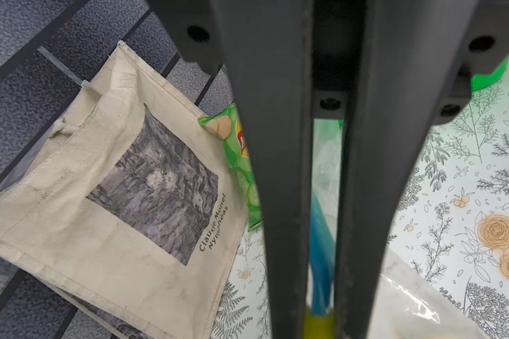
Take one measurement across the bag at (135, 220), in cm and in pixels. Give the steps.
Actual size: about 36.7 cm
Opposite edges: (46, 141), (220, 295)
Apparent size = sqrt((220 - 46)^2 + (295 - 141)^2) = 232 px
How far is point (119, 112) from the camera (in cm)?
36.4
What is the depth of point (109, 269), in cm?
37.7
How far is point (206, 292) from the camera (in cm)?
46.8
